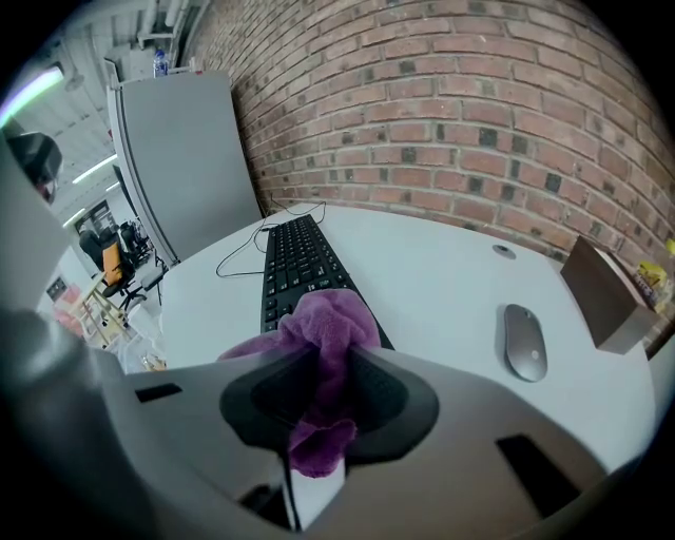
Operator: Looking at this photo, is the point at x=276, y=370 or the point at x=194, y=317 farther from where the picture was taken?
Robot: point at x=194, y=317
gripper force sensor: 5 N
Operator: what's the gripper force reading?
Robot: The gripper force sensor reads 5 N.
Operator: camera to the point at x=209, y=326 distance pls
Give it in inches. Digits only.
Robot: 7.7
Operator: What distance is the keyboard at x=300, y=264 from the camera at? Give it in inches. Digits only.
Robot: 10.0
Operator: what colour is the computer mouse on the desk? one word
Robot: Grey
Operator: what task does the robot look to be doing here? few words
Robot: Wiping down a keyboard
Operator: What depth would a depth sensor at the camera report for the cloth at x=323, y=327? Give it in inches. Digits only.
Robot: 4.1
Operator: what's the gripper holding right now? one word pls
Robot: Cloth
